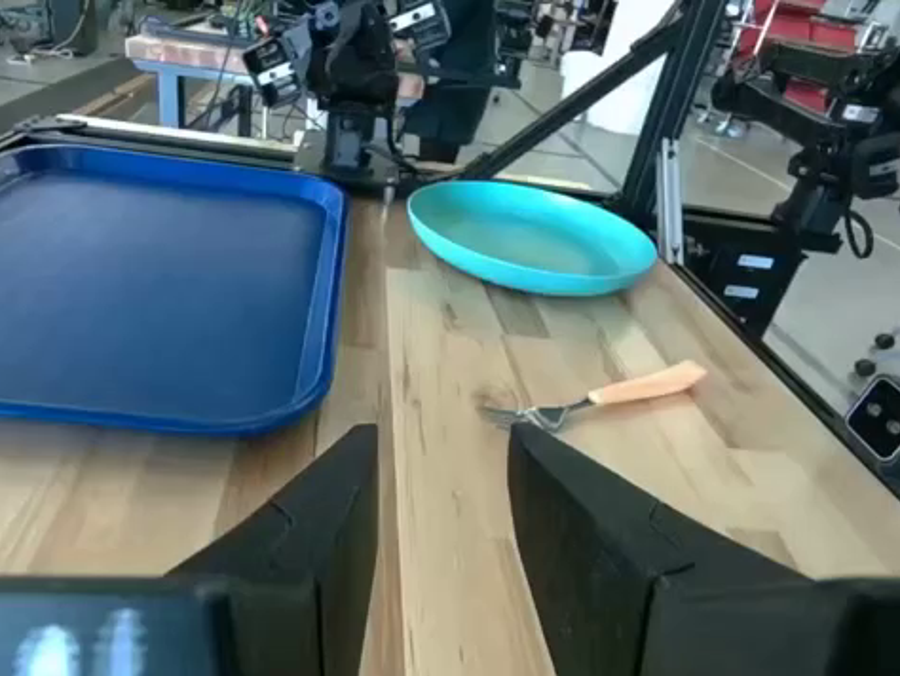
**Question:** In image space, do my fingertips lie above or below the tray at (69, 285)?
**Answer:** below

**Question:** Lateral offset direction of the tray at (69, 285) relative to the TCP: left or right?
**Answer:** left

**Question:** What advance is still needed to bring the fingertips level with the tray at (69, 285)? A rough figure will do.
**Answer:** 0.35 metres

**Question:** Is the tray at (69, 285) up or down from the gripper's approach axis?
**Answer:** down

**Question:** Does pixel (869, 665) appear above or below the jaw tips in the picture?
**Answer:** below

